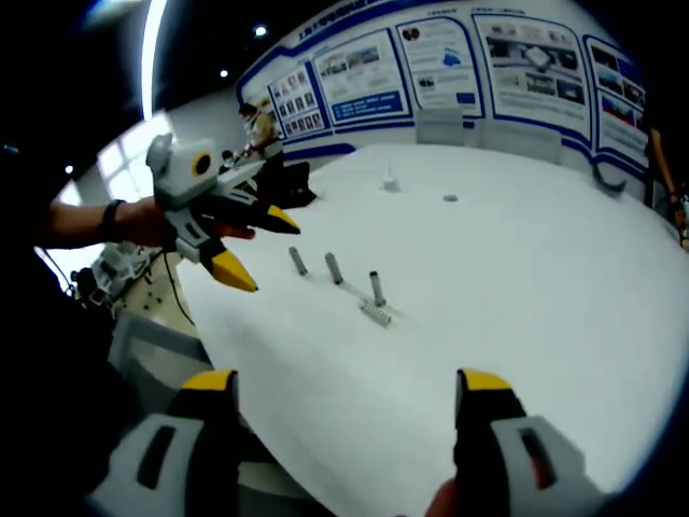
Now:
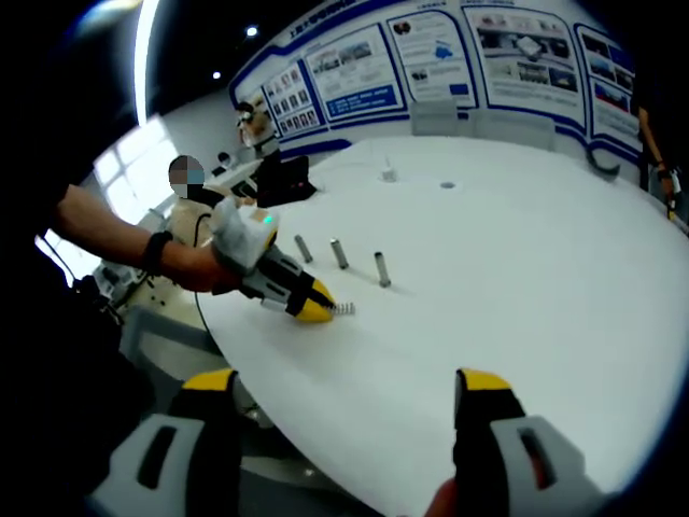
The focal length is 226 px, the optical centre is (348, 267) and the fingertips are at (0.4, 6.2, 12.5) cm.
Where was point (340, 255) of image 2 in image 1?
[335, 270]
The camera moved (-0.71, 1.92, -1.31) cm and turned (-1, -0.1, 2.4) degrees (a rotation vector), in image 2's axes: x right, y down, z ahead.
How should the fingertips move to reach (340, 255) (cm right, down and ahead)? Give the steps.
In image 1: (335, 270)
Lens distortion: too large to triangulate
Depth by eye ≈ 37.0 cm
Right of the camera = (x − centre x) × depth / focal length = (340 − 348) × 37.0 / 226 = -1.3 cm
Down from the camera = (y − centre y) × depth / focal length = (255 − 267) × 37.0 / 226 = -2.0 cm
Offset = (right, down, depth) − fingertips = (-1.3, -2.0, 37.0) − (0.4, 6.2, 12.5) = (-1.7, -8.2, 24.5) cm
Would closing now pinch that exact spot? no
